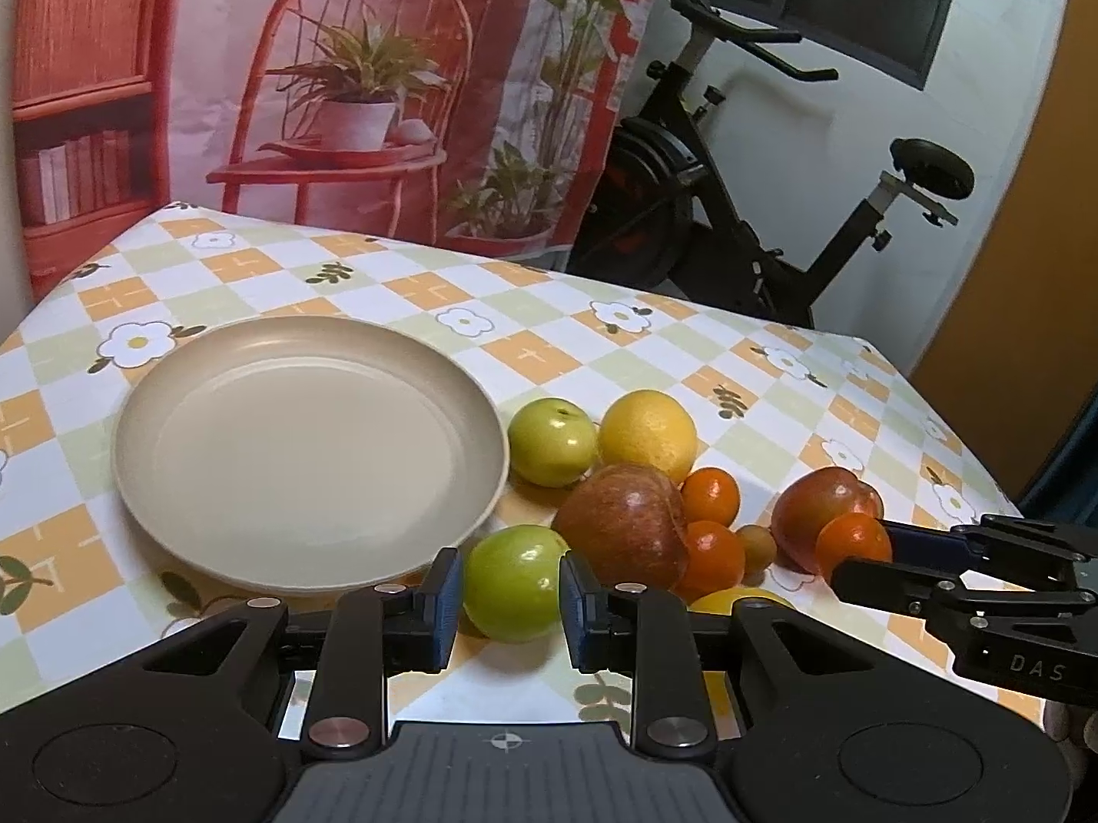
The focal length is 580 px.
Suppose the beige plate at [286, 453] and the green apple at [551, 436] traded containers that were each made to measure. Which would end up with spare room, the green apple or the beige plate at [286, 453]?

the green apple

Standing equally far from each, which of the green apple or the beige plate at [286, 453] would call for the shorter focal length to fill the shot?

the beige plate

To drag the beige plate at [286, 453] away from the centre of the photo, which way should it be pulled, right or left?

left

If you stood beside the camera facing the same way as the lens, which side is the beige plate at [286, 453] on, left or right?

left

